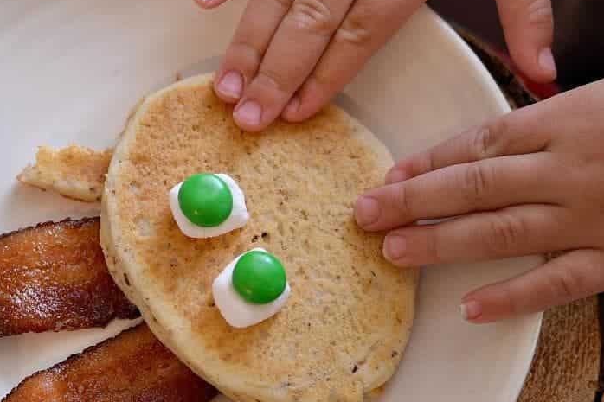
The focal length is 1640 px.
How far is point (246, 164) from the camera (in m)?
0.43
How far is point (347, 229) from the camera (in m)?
0.43
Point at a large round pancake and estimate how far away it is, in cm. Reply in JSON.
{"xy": [286, 223], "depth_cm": 42.7}
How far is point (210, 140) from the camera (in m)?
0.43
